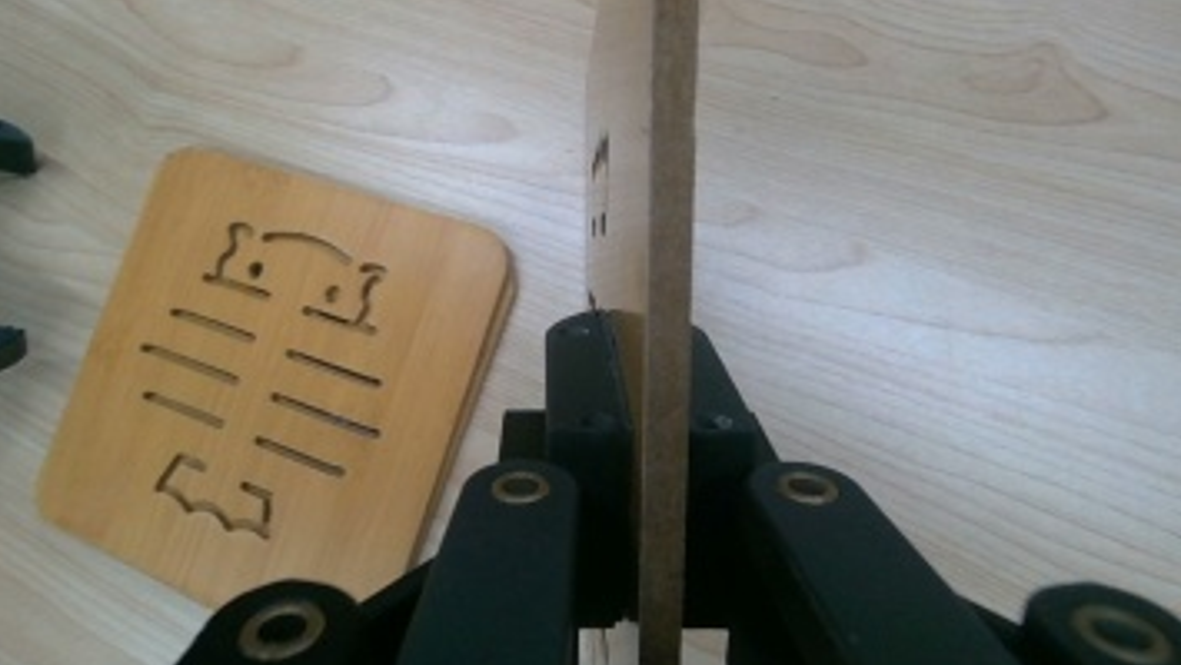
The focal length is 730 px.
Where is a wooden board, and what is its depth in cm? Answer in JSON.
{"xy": [254, 440], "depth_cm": 23.4}
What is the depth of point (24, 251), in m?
0.280
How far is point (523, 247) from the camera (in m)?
0.234
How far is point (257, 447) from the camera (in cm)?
23.3
